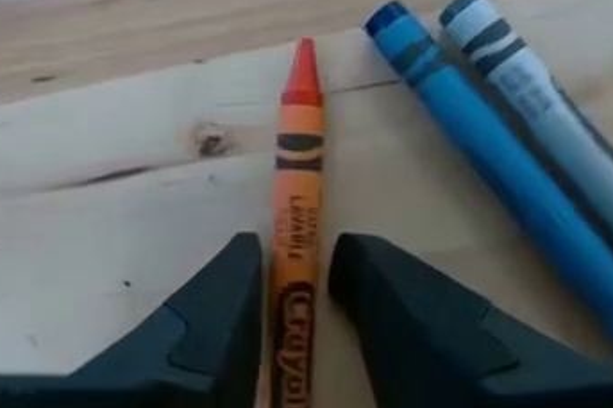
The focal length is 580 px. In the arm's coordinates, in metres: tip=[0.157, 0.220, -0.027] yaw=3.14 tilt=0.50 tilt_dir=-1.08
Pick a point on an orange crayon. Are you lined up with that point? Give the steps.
Orange crayon: at (295, 274)
Going straight down, the gripper lands at: (316, 263)
Offset right in the image ≈ 0.000 m
Offset up in the image ≈ 0.001 m
Image right, in the arm's axes = (cos(yaw), sin(yaw)) = (cos(3.14), sin(3.14)) = (-1.000, 0.002)
Image up, in the arm's axes = (-sin(yaw), cos(yaw)) = (-0.002, -1.000)
Move = offset right × image right + offset up × image up = 0.000 × (-1.000, 0.002) + 0.001 × (-0.002, -1.000) = (0.000, -0.001) m
New position = tip + move = (0.157, 0.220) + (0.000, -0.001) = (0.157, 0.219) m
Length of the move = √(0.000² + (-0.001)²) = 0.001 m
Lined up (within 0.02 m)? 0.001 < 0.02, so yes
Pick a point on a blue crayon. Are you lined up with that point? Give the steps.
Blue crayon: at (515, 190)
Going straight down, the gripper lands at: (316, 263)
Offset right in the image ≈ 0.032 m
Offset up in the image ≈ 0.013 m
Image right, in the arm's axes = (cos(yaw), sin(yaw)) = (cos(3.14), sin(3.14)) = (-1.000, 0.002)
Image up, in the arm's axes = (-sin(yaw), cos(yaw)) = (-0.002, -1.000)
Move = offset right × image right + offset up × image up = 0.032 × (-1.000, 0.002) + 0.013 × (-0.002, -1.000) = (-0.032, -0.013) m
New position = tip + move = (0.157, 0.220) + (-0.032, -0.013) = (0.125, 0.207) m
Length of the move = √((-0.032)² + (-0.013)²) = 0.035 m
Lined up (within 0.02 m)? 0.035 ≥ 0.02, so no
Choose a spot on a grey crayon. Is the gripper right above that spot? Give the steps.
Grey crayon: at (603, 185)
Going straight down, the gripper lands at: (316, 263)
Offset right in the image ≈ 0.043 m
Offset up in the image ≈ 0.013 m
Image right, in the arm's axes = (cos(yaw), sin(yaw)) = (cos(3.14), sin(3.14)) = (-1.000, 0.002)
Image up, in the arm's axes = (-sin(yaw), cos(yaw)) = (-0.002, -1.000)
Move = offset right × image right + offset up × image up = 0.043 × (-1.000, 0.002) + 0.013 × (-0.002, -1.000) = (-0.043, -0.013) m
New position = tip + move = (0.157, 0.220) + (-0.043, -0.013) = (0.114, 0.207) m
Length of the move = √((-0.043)² + (-0.013)²) = 0.045 m
Lined up (within 0.02 m)? 0.045 ≥ 0.02, so no
